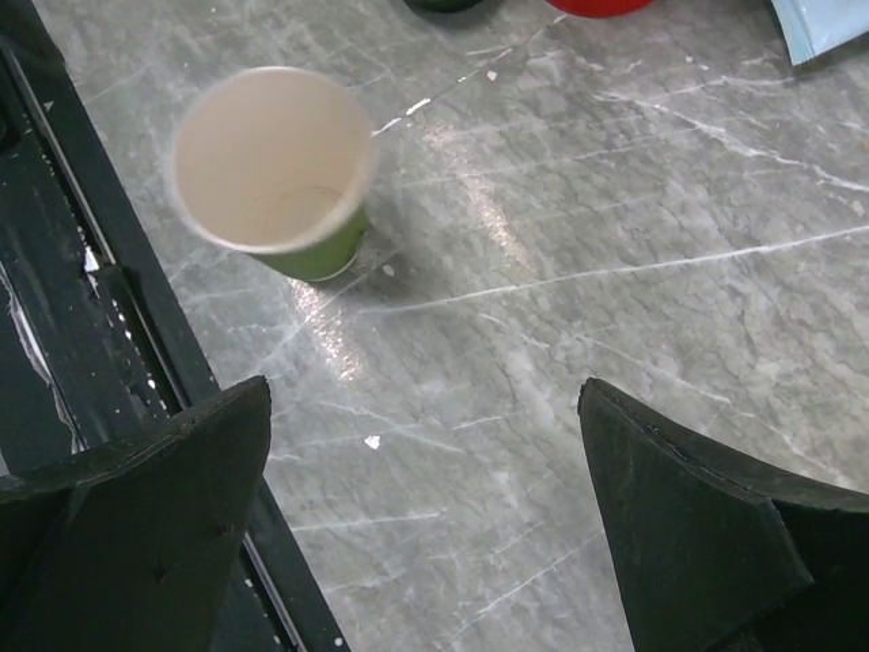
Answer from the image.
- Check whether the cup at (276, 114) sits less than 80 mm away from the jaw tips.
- Nope.
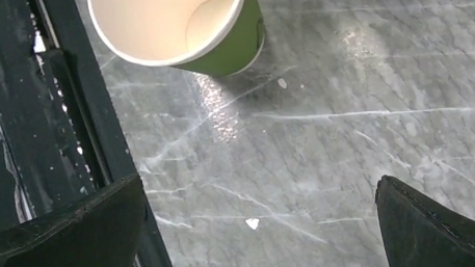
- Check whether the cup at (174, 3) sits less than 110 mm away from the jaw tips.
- Nope.
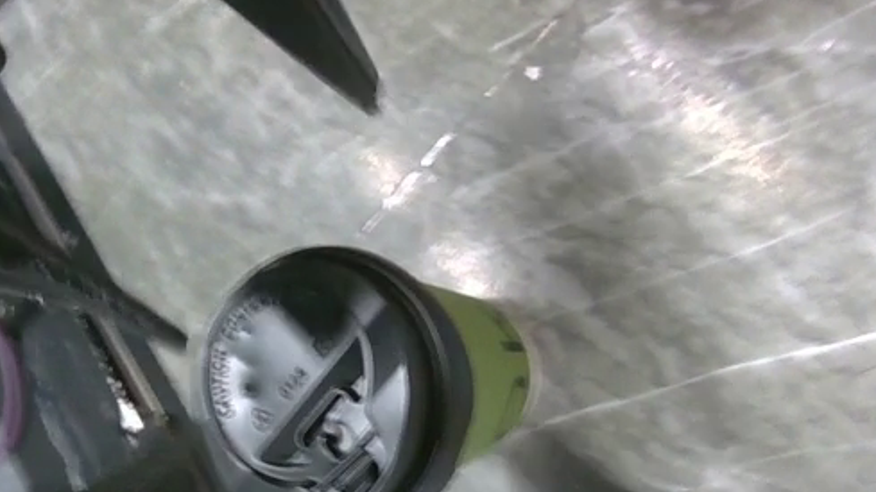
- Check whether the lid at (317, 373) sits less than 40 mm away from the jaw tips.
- Nope.
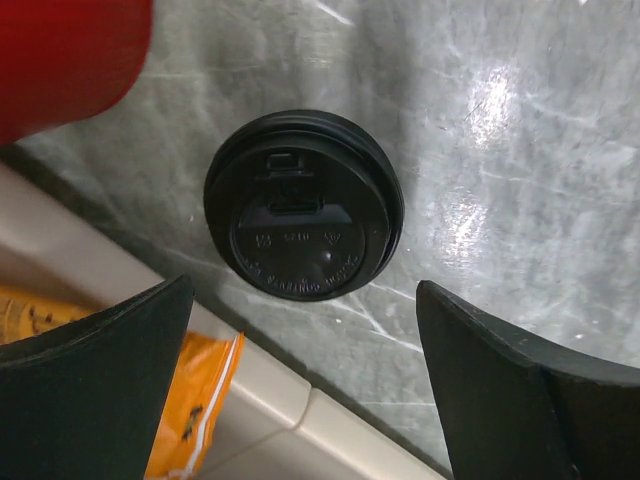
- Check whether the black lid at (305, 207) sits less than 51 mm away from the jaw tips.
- Yep.
